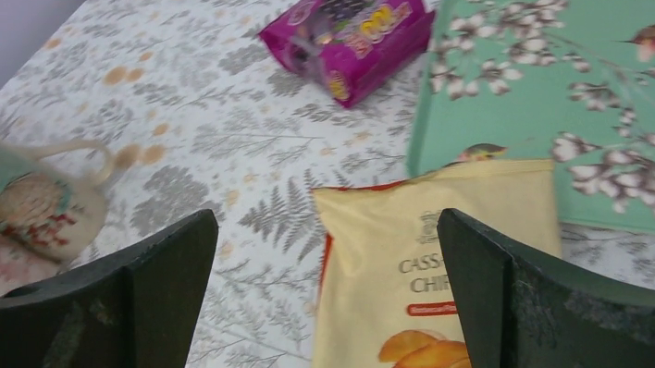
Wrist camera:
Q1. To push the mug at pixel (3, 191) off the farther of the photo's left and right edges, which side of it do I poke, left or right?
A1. left

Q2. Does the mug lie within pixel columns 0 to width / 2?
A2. yes

